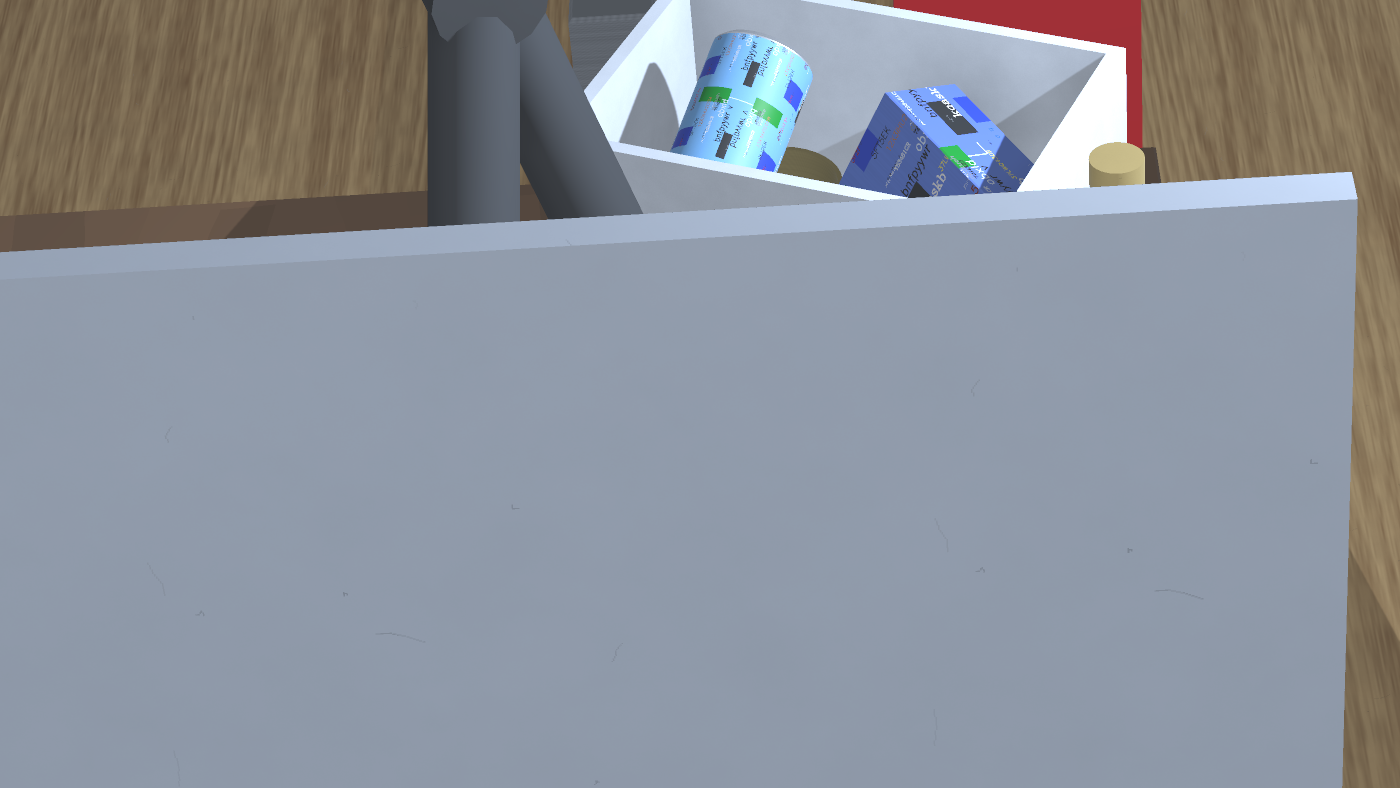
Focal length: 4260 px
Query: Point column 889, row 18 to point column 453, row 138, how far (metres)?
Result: 0.44
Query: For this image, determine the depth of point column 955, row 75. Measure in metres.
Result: 2.66
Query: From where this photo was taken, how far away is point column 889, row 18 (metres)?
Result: 2.66
